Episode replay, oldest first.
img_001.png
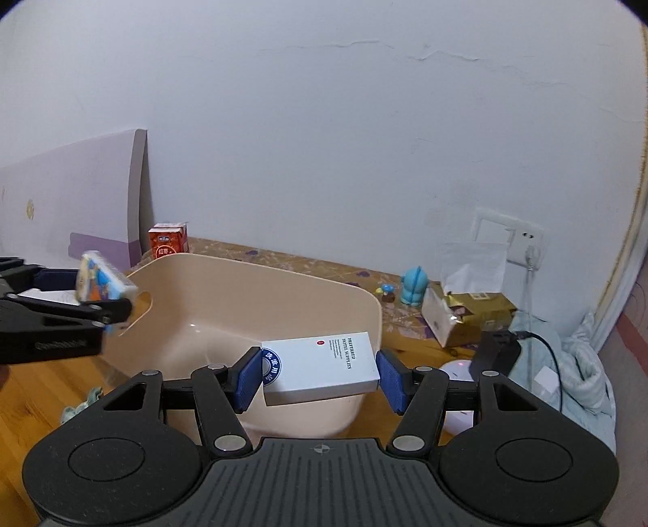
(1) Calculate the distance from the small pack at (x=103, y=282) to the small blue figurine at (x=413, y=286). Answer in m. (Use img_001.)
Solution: 0.451
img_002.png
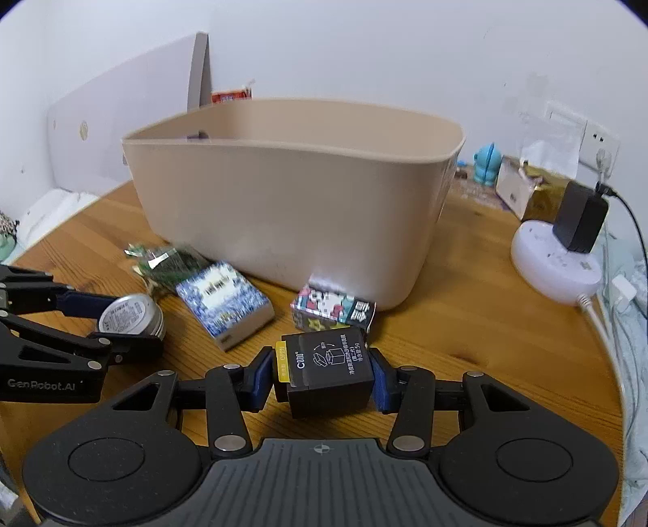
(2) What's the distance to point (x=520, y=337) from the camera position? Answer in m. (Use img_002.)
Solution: 0.198
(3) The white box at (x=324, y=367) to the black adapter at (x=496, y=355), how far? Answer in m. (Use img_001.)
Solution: 0.249
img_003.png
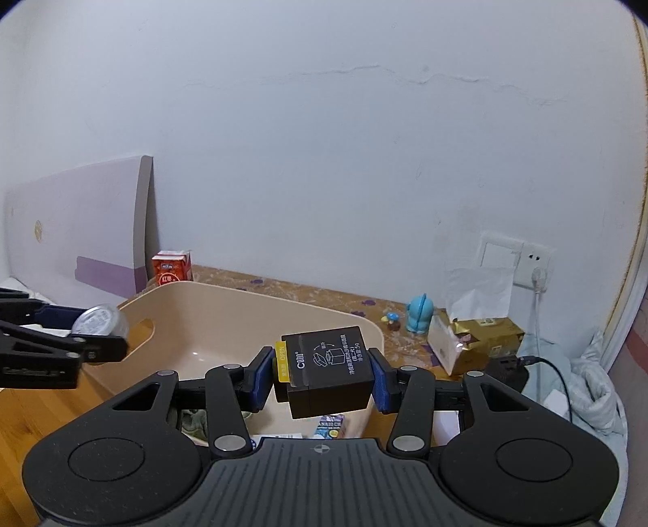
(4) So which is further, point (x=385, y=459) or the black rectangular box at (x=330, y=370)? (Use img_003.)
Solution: black rectangular box at (x=330, y=370)
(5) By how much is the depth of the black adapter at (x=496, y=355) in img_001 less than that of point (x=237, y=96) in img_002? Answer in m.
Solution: 0.087
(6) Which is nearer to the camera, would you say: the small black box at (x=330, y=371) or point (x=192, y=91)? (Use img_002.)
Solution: small black box at (x=330, y=371)
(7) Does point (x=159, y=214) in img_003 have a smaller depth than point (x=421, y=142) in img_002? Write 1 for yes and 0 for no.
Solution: 0
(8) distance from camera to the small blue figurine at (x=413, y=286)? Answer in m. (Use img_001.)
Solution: 0.502
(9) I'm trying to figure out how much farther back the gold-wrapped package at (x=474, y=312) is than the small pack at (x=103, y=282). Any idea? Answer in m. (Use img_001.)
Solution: 0.214
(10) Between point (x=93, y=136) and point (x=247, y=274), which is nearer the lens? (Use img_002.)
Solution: point (x=247, y=274)
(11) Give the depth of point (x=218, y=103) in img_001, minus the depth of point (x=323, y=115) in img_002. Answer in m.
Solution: 0.222
